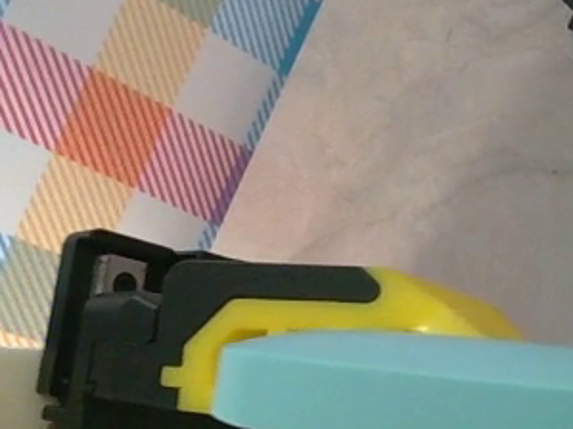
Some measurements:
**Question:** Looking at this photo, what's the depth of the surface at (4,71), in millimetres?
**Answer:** roughly 677 millimetres

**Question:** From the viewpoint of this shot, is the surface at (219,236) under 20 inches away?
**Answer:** no

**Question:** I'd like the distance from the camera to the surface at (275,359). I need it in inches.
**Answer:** roughly 3.0 inches

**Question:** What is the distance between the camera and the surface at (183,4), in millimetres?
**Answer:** roughly 744 millimetres

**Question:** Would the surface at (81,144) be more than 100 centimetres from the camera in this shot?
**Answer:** no

